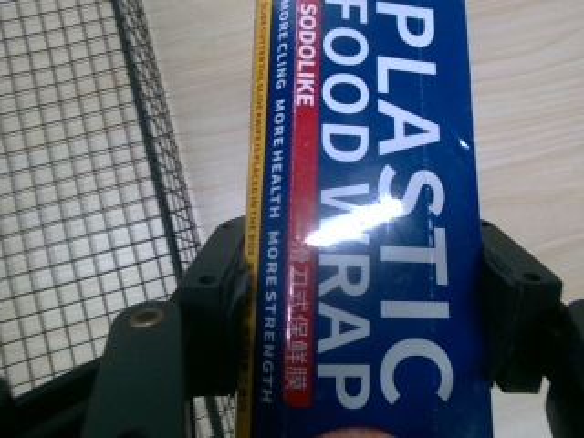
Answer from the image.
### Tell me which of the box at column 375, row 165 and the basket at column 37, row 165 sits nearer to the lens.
box

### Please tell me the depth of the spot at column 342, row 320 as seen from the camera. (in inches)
3.0

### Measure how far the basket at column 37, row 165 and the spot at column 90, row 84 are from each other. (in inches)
2.5

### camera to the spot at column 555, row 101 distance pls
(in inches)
10.8

